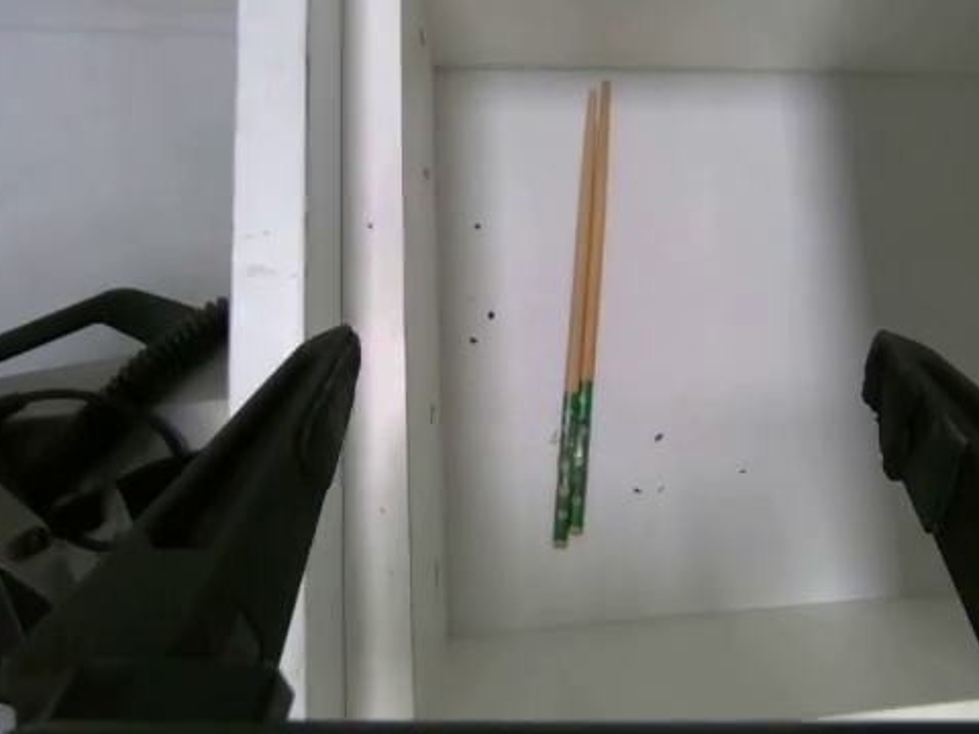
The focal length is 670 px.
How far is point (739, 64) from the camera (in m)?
0.36
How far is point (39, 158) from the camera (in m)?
0.74
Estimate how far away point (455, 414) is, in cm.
33.6
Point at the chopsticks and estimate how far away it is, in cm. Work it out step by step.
Position in the image: (584, 306)
Edge pixels: (566, 545), (601, 82)
Size in the image = sqrt((601 - 566)**2 + (545 - 82)**2) = 464 px
True size ~ 24.4 cm
Distance from the camera = focal length * true size / size in the image = 670 * 24.4 / 464 = 35.2 cm
